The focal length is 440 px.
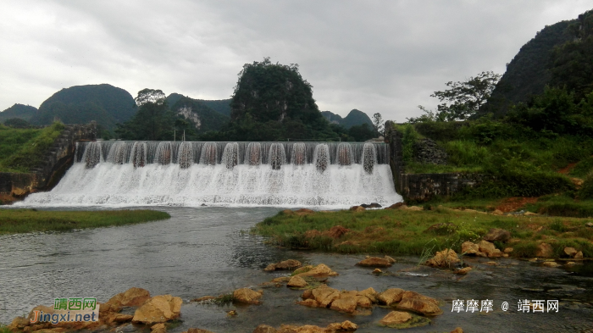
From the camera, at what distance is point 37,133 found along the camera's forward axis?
2906cm

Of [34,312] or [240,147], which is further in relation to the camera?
[240,147]

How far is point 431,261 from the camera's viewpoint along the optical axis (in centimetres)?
814

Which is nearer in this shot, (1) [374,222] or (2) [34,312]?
(2) [34,312]

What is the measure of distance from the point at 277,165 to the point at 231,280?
18.0m

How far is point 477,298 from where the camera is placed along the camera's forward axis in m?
6.13

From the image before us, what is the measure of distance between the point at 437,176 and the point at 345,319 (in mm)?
15621

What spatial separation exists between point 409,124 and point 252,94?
32032mm

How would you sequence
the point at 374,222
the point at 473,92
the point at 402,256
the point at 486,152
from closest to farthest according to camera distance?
the point at 402,256 < the point at 374,222 < the point at 486,152 < the point at 473,92

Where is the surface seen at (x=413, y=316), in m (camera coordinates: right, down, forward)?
(1.45, 1.85, 5.45)

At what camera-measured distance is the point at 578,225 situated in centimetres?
977

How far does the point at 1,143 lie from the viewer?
27.9 meters

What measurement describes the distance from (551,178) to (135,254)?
15.7m

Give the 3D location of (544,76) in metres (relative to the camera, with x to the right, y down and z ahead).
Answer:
(26.73, -9.69, 47.62)

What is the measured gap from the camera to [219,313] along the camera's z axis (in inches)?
226

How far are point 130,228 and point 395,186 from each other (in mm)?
13644

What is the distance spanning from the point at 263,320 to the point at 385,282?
8.09ft

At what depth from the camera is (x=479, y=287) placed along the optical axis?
6.66 meters

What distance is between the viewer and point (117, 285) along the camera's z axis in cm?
716

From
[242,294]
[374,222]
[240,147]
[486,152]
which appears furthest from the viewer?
[240,147]

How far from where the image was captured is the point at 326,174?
24.2m

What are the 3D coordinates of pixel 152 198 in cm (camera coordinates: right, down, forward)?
(-755, 169, 2320)

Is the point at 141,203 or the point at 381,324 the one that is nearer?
the point at 381,324
